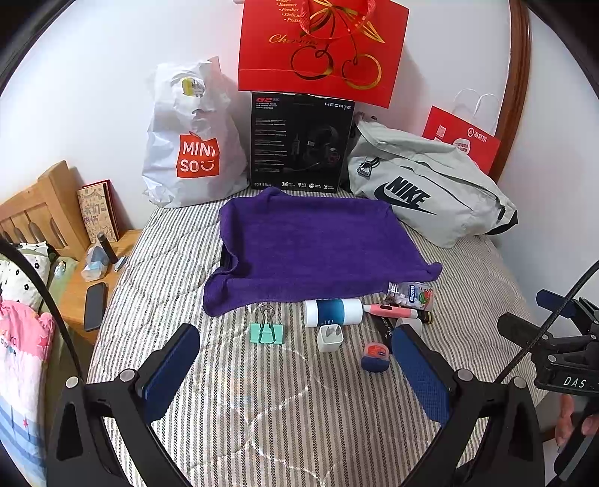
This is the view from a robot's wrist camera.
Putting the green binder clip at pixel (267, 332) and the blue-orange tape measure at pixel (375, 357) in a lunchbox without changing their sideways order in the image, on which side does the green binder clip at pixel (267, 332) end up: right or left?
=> Left.
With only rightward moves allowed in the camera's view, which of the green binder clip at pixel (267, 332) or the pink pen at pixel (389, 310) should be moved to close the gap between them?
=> The green binder clip.
